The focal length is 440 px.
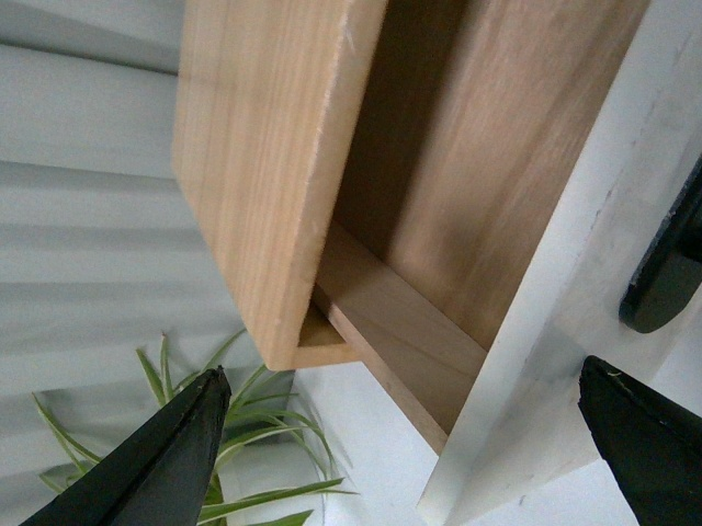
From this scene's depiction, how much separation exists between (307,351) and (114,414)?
470mm

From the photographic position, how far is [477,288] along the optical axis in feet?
0.591

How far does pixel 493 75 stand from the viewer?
0.575ft

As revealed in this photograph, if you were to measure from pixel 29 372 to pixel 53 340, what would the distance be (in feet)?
0.131

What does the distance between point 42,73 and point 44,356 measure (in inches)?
10.82

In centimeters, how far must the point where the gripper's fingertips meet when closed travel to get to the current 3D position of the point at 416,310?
9.3

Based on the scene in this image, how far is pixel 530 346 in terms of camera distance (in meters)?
0.083

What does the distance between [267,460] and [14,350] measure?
1.001 ft

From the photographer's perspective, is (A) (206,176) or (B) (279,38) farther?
(A) (206,176)

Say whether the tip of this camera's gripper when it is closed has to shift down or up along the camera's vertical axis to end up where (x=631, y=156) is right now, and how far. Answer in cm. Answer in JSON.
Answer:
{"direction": "up", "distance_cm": 3.9}

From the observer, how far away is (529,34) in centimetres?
16.1

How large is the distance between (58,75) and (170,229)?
16.3cm

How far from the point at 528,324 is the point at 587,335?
0.019m

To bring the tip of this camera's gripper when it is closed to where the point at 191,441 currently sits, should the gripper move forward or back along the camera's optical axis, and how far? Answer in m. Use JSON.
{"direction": "back", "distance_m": 0.023}

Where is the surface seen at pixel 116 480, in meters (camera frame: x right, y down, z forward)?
(-0.034, 0.031, 0.064)

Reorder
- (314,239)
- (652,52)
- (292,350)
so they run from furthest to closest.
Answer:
1. (292,350)
2. (314,239)
3. (652,52)

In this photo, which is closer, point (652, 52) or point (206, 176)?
point (652, 52)

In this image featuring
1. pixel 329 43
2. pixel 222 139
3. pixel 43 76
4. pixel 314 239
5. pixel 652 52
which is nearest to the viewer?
pixel 652 52

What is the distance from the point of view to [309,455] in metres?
0.569

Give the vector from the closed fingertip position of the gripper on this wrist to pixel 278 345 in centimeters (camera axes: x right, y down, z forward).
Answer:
(-3.6, 0.8, 6.3)

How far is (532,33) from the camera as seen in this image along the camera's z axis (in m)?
0.160

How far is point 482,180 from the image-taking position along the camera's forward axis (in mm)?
180

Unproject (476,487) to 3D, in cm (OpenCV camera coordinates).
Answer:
(2.9, 5.1, 10.2)

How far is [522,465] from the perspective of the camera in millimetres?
110

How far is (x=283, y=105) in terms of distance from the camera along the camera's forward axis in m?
0.152

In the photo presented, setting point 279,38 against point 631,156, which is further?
point 279,38

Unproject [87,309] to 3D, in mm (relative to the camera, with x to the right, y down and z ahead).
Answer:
(-277, 43, 455)
